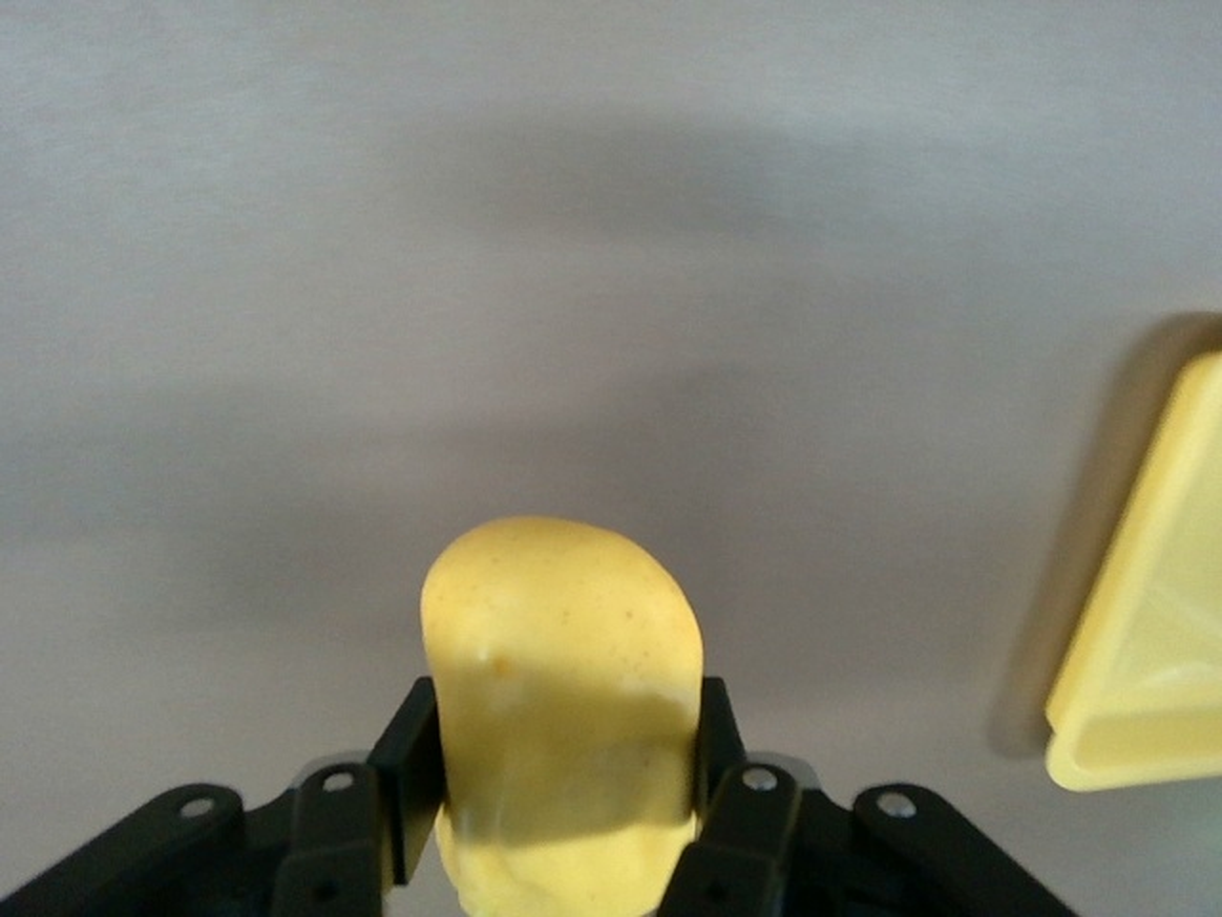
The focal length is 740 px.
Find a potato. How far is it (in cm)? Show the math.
Location: (562, 639)
Edge pixels: (440, 717), (697, 717)
Apparent span = 697 - 440 = 257 px
Real span ≈ 4.5 cm
Distance from the camera = focal length · real span / apparent span = 740 · 4.5 / 257 = 13.0 cm
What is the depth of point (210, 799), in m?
0.108
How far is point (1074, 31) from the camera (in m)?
0.254
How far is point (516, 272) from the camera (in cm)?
24.7
